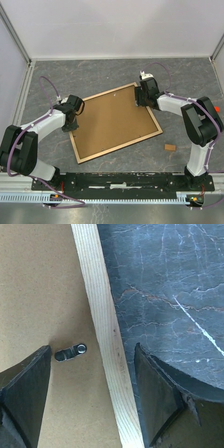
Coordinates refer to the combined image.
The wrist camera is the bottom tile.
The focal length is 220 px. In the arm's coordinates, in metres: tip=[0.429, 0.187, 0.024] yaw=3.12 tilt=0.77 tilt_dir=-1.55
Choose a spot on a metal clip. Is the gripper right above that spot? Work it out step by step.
Metal clip: at (71, 352)
Where the gripper would land: (93, 346)
Error right in the image ≈ -0.016 m
Error up in the image ≈ -0.004 m
Image right, in the arm's axes = (cos(yaw), sin(yaw)) = (cos(3.12), sin(3.12)) = (-1.000, 0.022)
Image up, in the arm's axes = (-sin(yaw), cos(yaw)) = (-0.022, -1.000)
Move = error right * image right + error up * image up = -0.016 * (-1.000, 0.022) + (-0.004) * (-0.022, -1.000) = (0.016, 0.004) m
Goal = tip + move = (0.429, 0.187) + (0.016, 0.004) = (0.445, 0.191) m
Distance to move = sqrt(0.016^2 + 0.004^2) = 0.016 m
Lined up (within 0.02 m)? 0.016 < 0.02, so yes
